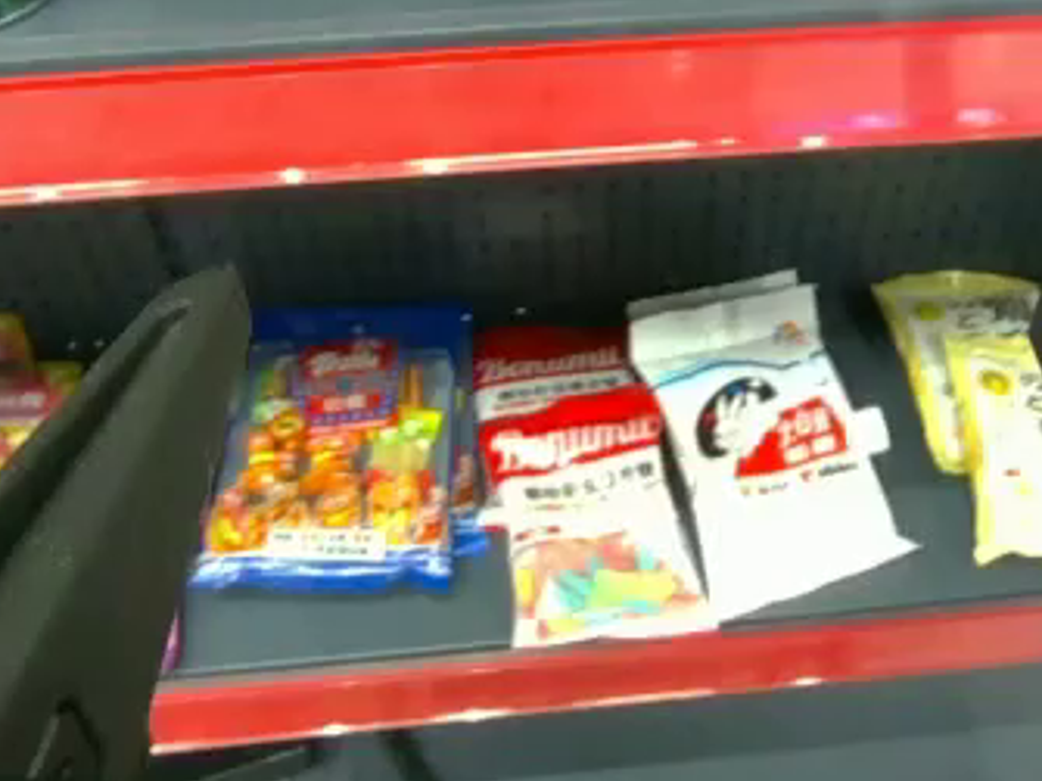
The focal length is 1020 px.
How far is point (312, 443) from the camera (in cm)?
69.5
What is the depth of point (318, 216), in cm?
74.8
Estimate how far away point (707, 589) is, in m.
0.655
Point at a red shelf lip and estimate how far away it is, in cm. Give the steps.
Location: (424, 113)
Edge pixels: (646, 39), (654, 160)
Apparent size = sqrt((654 - 646)^2 + (160 - 39)^2) = 121 px
True size: about 3.9 cm
Distance = focal length * true size / apparent size = 1020 * 3.9 / 121 = 32.9 cm
